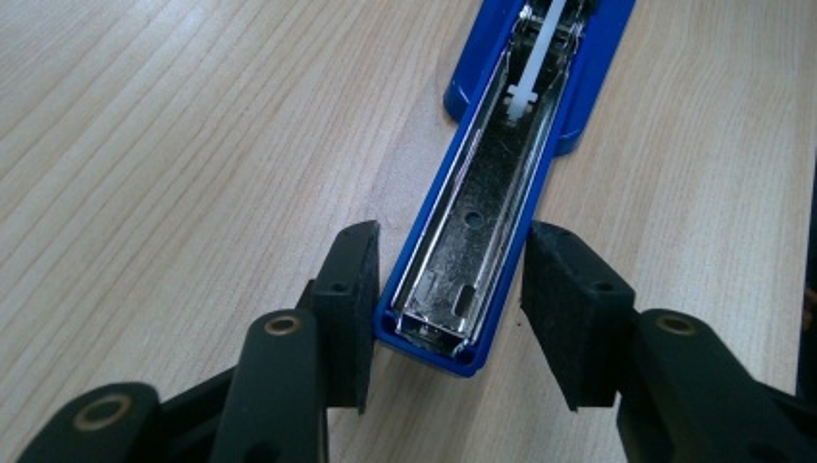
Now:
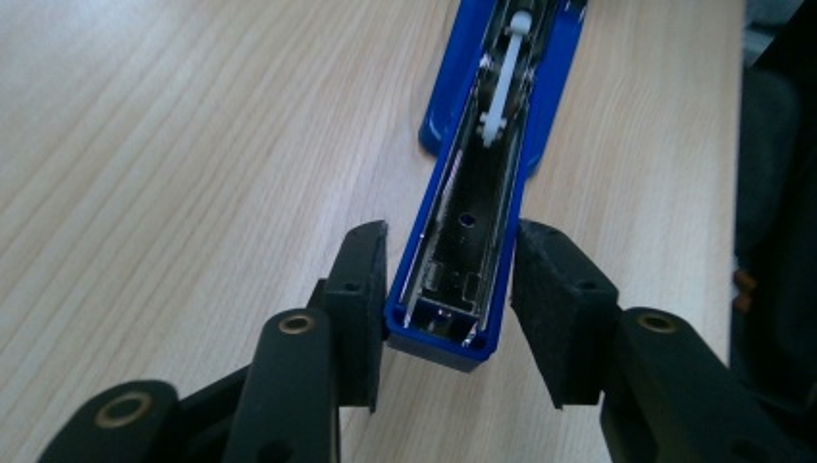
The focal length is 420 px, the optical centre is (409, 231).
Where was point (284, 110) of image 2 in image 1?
[297, 66]
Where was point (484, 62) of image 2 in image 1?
[525, 13]
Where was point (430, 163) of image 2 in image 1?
[453, 132]
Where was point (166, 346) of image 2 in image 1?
[146, 311]
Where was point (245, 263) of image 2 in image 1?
[240, 227]
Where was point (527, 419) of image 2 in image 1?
[547, 429]
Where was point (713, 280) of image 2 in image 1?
[782, 286]
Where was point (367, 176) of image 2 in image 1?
[383, 142]
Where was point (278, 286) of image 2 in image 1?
[274, 255]
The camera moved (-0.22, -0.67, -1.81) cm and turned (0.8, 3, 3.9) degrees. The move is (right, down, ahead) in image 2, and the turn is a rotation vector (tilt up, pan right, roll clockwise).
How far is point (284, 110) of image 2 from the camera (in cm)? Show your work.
In image 1: (297, 66)
Lens distortion: small
Corrected for the turn = (297, 66) rotated by (-0.8, -3, -3.9) degrees = (263, 79)
Parallax in y = 79 - 110 = -31 px
Pixels from centre = 79 - 231 = -152 px
Depth = (focal length × move down - pixels from centre × move ahead) / parallax = (420 × (-0.67) - (-152) × (-1.81)) / (-31) = (-281.4 - 275.12) / (-31) = -556.52 / (-31) = 18.0 cm
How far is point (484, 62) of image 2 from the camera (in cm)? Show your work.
In image 1: (525, 13)
Lens distortion: small
Corrected for the turn = (525, 13) rotated by (-0.8, -3, -3.9) degrees = (486, 16)
Parallax in y = 16 - 62 = -46 px
Pixels from centre = 16 - 231 = -215 px
Depth = (focal length × move down - pixels from centre × move ahead) / parallax = (420 × (-0.67) - (-215) × (-1.81)) / (-46) = (-281.4 - 389.15) / (-46) = -670.55 / (-46) = 14.6 cm
